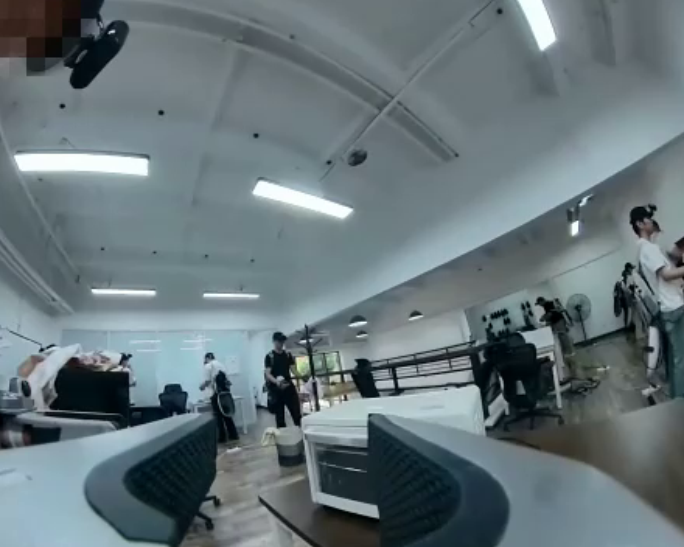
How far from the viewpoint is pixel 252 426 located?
4.073 metres

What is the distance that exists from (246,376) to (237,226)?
11.112 feet

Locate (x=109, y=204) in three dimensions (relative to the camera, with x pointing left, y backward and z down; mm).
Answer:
(3258, -2339, -1137)

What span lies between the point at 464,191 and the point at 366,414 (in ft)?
10.647

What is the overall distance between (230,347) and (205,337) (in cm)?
62.5

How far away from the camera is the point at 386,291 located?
12.697ft

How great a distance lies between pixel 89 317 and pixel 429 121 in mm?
6872

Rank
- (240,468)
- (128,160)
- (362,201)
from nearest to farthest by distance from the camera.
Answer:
(128,160), (240,468), (362,201)

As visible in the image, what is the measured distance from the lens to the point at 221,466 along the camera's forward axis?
6.901 feet

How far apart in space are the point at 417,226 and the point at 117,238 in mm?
5015

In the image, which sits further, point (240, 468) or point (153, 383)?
point (153, 383)

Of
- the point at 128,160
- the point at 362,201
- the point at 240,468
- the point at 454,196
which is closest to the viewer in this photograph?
the point at 128,160

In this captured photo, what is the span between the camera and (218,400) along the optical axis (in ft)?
11.066

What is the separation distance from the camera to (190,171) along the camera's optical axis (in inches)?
98.16

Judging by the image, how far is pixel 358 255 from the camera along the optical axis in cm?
432.9

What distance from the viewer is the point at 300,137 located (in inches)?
101.70

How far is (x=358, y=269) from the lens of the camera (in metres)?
4.318

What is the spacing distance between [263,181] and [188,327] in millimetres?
4169

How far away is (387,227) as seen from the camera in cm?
388.8

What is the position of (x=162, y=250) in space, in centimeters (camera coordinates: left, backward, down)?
(343.9, -373.3, -53.2)

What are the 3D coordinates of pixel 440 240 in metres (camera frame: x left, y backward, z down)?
(-1.351, -3.213, -0.465)

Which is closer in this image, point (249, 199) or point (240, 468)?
point (240, 468)

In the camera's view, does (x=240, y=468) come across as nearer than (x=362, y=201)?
Yes
